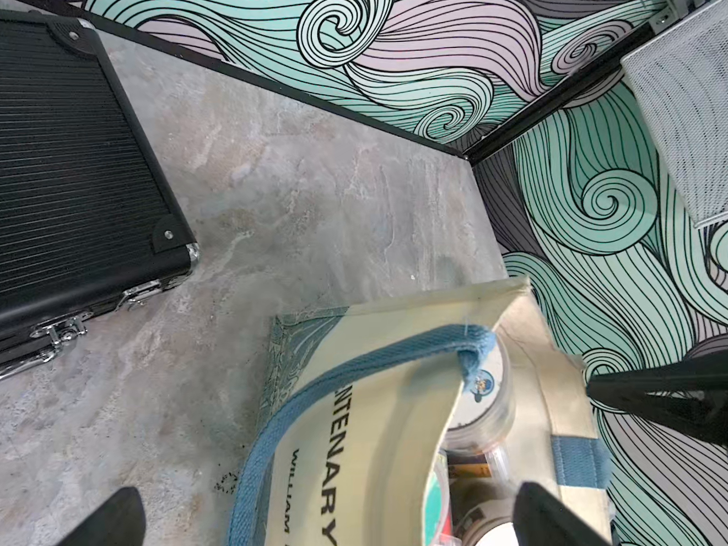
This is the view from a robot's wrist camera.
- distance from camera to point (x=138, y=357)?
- ~28.0 centimetres
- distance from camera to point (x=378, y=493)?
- ~14.7 centimetres
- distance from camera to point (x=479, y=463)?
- ~30.6 centimetres
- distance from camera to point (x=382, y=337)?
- ~23.0 centimetres
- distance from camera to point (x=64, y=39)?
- ~26.1 centimetres
